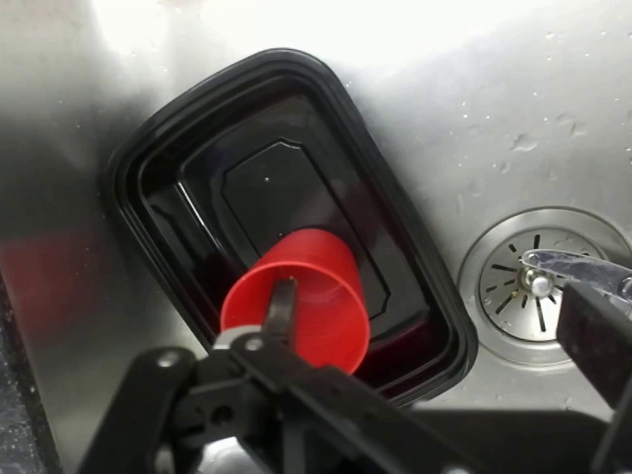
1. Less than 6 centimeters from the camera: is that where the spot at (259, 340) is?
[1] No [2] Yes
1
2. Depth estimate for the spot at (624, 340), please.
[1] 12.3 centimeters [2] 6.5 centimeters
1
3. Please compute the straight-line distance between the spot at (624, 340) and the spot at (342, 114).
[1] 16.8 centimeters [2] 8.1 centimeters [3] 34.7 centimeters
1
